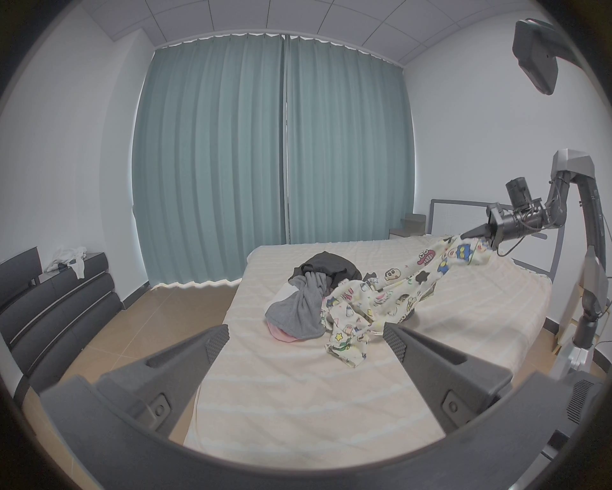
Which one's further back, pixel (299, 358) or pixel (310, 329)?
Pixel (310, 329).
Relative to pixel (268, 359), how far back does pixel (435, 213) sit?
1.27 m.
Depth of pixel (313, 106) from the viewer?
1.40 m.
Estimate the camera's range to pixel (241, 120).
1.29 m.
